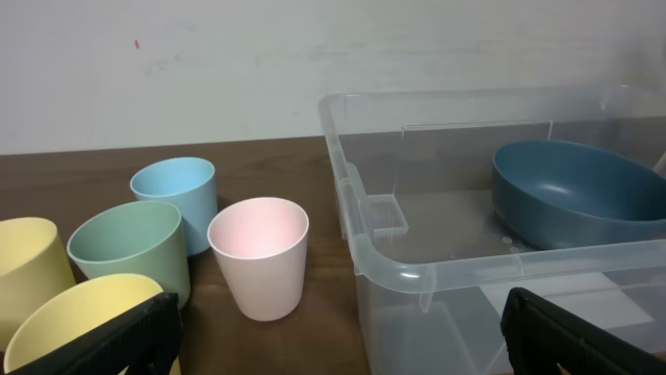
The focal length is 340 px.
the container at pixel [424, 269] along-axis offset from fingertips ... 4.8 cm
lateral correction for the container at pixel [424, 269] ... Right
the dark blue bowl at pixel [579, 197] offset from the jaw tips along pointing direction ... 27.5 cm
forward distance from the fingertips along the gripper's axis to the yellow cup at pixel [35, 271] ... 11.4 cm
the yellow cup at pixel [35, 271] side relative to gripper (left/right) ... Left
